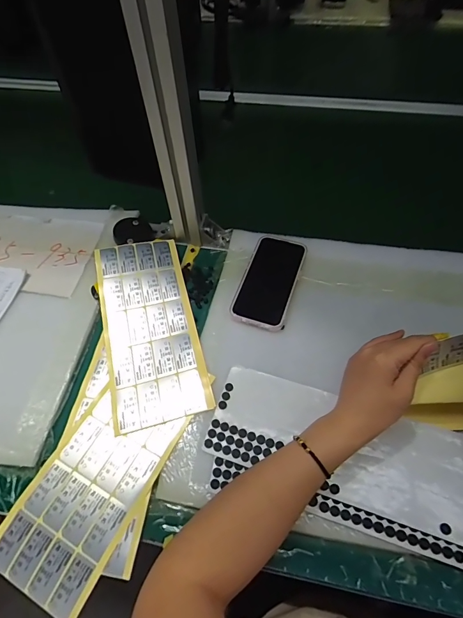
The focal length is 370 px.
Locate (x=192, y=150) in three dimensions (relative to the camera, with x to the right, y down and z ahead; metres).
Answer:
(-0.052, -0.210, 0.482)

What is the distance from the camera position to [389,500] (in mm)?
426

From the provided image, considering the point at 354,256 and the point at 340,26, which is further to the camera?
the point at 340,26

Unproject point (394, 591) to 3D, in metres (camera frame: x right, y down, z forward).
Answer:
(0.154, 0.265, 0.346)

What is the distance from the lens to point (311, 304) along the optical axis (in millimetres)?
496

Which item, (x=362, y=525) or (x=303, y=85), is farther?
(x=303, y=85)

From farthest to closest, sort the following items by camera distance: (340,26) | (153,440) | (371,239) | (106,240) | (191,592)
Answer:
(340,26), (106,240), (371,239), (153,440), (191,592)

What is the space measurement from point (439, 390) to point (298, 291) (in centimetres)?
21.6

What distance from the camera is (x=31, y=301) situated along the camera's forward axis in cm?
52.8

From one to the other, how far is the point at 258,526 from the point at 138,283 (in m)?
0.346

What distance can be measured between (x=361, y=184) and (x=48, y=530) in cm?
55.3

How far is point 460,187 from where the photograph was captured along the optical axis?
425 millimetres

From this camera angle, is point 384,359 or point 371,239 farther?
point 371,239

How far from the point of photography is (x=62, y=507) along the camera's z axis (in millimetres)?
390

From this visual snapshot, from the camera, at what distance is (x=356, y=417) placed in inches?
14.13

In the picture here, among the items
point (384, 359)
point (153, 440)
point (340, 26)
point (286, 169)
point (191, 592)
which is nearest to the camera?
point (191, 592)

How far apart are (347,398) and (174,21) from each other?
0.401 meters

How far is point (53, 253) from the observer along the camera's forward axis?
57.1 cm

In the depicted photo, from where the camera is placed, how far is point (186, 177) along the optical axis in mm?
473

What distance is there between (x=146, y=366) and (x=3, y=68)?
1.154m

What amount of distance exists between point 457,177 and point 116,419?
1.620 ft

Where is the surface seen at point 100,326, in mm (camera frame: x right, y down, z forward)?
(-179, 24, 502)

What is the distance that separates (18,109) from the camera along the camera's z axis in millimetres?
642
